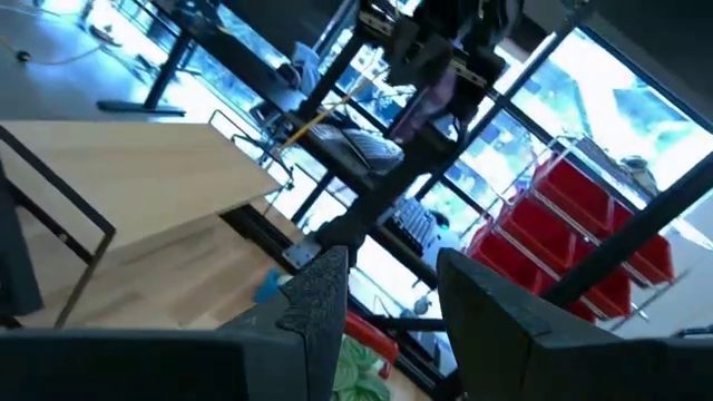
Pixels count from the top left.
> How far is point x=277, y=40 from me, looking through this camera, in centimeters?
231.5 cm
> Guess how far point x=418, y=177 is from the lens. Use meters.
0.682 m
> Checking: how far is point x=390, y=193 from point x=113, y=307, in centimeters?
47.2 cm
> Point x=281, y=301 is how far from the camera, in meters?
0.072 m
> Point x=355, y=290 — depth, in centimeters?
85.2 cm
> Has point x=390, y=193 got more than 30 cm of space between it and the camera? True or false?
true
